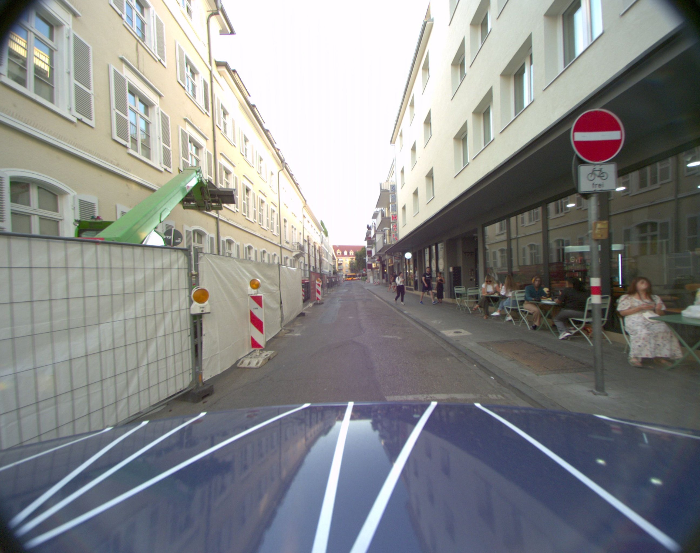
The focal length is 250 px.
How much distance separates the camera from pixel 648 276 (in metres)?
9.26

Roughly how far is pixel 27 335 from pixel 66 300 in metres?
0.33

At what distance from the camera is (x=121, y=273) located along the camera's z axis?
2.51 meters

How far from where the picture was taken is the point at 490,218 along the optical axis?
8201mm

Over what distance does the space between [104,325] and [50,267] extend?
66 cm

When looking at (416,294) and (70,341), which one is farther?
(416,294)

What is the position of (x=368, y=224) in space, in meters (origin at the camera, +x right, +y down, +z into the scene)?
(3.19, -10.35, 46.21)

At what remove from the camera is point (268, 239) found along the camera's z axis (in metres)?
20.5

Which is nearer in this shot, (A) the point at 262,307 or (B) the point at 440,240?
(A) the point at 262,307

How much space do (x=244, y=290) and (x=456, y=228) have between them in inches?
372

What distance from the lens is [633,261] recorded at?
9686 mm

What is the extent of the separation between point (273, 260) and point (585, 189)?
69.5 feet

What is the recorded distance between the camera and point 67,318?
6.93 ft

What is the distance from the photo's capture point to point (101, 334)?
238cm

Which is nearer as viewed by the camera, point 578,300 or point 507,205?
point 578,300

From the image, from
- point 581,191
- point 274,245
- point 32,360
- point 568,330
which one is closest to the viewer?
point 32,360

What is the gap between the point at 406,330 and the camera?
7.44 metres

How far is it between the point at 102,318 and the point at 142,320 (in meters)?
0.36

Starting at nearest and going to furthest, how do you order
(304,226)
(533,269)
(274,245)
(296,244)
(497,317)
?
(497,317) < (533,269) < (274,245) < (296,244) < (304,226)

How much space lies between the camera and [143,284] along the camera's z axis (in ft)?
8.84

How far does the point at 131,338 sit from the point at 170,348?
0.47m

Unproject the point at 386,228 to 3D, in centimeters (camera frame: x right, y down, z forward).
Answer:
(425, -610, 2942)

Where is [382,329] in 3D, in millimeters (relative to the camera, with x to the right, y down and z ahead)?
(952, 1567, 7616)
